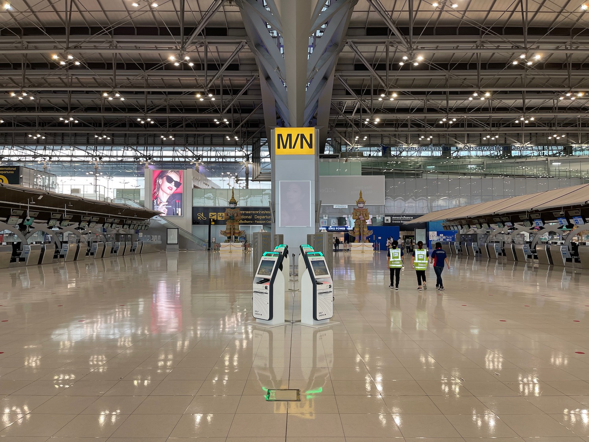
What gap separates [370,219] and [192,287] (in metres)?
31.8

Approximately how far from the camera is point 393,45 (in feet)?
59.3

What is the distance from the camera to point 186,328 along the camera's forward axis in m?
6.96

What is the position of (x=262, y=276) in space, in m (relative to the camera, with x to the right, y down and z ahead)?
(-0.53, 0.92, 7.08)

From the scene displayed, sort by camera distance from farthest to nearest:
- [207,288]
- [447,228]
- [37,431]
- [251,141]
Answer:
[251,141], [447,228], [207,288], [37,431]

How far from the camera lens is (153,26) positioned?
1823 cm

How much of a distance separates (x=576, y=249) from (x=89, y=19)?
933 inches

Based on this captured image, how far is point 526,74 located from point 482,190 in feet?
87.2

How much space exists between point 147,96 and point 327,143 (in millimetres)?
21896

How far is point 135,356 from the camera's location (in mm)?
5340

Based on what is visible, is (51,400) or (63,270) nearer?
(51,400)

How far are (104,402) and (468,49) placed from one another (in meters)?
17.7

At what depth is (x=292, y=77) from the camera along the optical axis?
11.6m

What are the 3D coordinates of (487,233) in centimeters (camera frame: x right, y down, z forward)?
(1315, 88, 2880)

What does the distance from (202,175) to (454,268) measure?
3348cm

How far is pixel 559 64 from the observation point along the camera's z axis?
2250cm

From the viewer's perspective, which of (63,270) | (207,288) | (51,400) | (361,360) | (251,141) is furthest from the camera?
(251,141)

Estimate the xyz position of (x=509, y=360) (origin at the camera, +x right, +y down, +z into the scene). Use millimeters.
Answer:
(2626, 1704, 5141)

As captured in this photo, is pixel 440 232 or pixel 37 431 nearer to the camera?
pixel 37 431

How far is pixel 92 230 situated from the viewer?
90.5ft

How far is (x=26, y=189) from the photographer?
747 inches

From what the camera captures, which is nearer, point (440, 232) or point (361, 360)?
point (361, 360)

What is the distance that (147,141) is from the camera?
42312mm
